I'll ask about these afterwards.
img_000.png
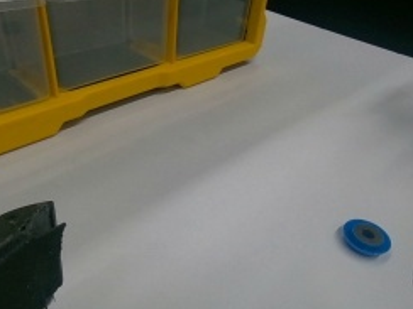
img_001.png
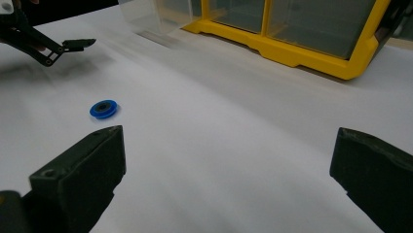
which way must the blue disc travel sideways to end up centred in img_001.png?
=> Right.
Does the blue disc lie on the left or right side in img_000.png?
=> Right.
